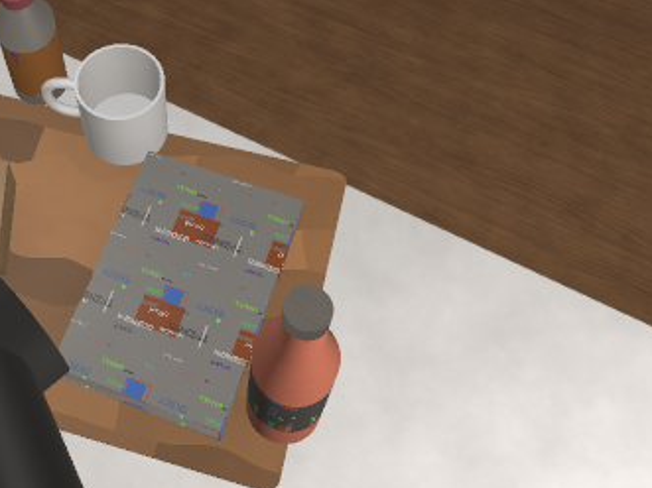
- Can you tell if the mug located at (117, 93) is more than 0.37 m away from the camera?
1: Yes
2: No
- 1: Yes
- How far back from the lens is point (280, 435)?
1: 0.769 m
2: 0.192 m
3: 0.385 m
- 1: 0.769 m
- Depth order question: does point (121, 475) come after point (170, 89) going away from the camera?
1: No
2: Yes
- 1: No
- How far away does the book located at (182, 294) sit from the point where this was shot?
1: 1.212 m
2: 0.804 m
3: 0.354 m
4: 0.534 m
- 2: 0.804 m
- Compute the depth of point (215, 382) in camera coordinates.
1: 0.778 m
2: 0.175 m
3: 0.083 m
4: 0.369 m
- 1: 0.778 m
